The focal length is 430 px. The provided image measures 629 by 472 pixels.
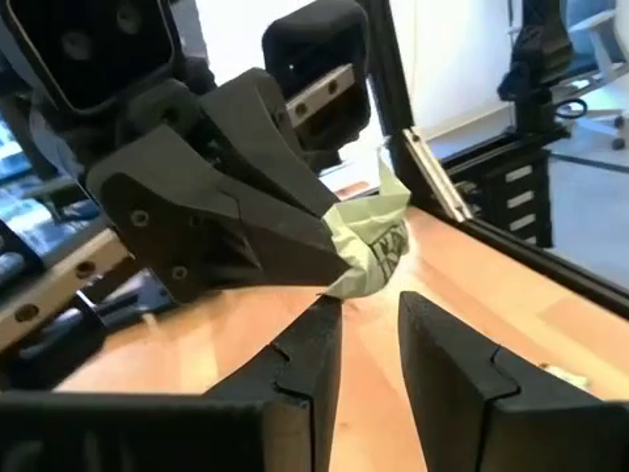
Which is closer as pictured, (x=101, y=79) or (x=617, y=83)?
(x=101, y=79)

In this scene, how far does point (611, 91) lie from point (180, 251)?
316.3cm

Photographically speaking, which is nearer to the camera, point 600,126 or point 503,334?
point 503,334

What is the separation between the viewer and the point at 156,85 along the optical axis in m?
0.147

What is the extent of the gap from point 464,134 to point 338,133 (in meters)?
3.273

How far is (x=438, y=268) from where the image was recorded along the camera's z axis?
18.85 inches

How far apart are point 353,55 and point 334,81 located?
0.014m

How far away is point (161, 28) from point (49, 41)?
0.036 metres

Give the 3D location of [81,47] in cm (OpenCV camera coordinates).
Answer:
(-7.3, -5.9, 13.3)

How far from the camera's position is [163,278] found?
0.465 ft

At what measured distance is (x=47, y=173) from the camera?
40.42 inches

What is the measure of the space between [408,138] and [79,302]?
522 mm

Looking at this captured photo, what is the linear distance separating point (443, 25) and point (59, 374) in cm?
347.1

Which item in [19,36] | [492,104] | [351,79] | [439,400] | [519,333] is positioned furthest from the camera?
[492,104]

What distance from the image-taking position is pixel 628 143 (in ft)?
7.815

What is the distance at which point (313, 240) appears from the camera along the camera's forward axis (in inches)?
4.28

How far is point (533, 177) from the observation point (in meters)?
0.678

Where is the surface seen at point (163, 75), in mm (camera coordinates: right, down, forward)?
(-54, -58, 153)

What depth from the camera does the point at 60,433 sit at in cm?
3.6

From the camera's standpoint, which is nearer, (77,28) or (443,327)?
(443,327)

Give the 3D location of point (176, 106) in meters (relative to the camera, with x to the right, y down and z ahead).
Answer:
(-0.046, -0.043, 0.141)

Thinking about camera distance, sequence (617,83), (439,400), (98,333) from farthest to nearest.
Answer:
(617,83) > (98,333) > (439,400)

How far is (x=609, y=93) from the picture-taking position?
8.370ft
